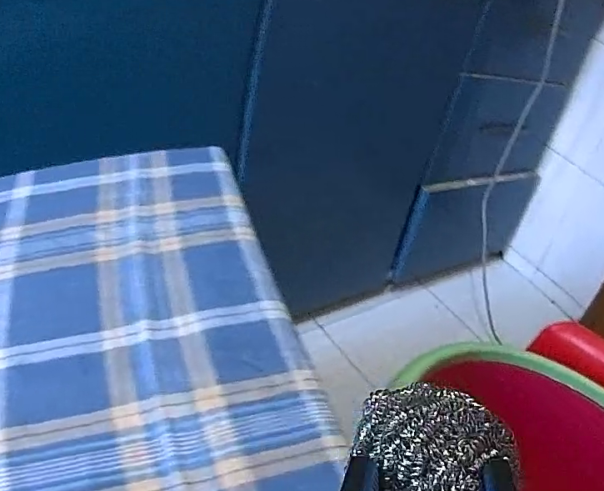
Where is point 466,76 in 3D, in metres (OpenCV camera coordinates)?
(0.268, -0.302, 0.831)

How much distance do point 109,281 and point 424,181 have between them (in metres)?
0.770

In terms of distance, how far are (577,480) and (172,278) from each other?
0.358 metres

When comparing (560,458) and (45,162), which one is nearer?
(560,458)

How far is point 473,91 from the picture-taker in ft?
2.834

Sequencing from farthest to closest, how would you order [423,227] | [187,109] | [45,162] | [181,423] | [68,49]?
[423,227], [187,109], [45,162], [68,49], [181,423]

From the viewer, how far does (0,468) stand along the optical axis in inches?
7.03

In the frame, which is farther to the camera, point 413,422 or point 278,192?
point 278,192

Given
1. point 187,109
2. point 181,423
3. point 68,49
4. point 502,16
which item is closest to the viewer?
point 181,423

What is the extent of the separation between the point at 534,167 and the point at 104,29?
0.993 meters

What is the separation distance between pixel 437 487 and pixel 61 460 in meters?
0.162

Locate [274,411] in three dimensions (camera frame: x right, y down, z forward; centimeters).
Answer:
(-1.4, 7.1, 21.7)

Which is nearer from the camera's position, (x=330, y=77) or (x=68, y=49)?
(x=68, y=49)

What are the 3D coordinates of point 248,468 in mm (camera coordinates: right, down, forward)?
(-25, 88, 194)

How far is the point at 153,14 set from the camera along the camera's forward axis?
0.519 m

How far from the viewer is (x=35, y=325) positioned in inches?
9.54

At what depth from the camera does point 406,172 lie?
0.913 m

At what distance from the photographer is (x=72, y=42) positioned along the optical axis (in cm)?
48.6

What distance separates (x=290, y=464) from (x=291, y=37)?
56.1 centimetres

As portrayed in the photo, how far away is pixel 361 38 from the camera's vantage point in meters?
0.682

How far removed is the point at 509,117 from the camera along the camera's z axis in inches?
37.94

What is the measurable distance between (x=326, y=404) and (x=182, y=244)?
0.439 feet

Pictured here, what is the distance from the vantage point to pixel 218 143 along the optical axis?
67.5 cm
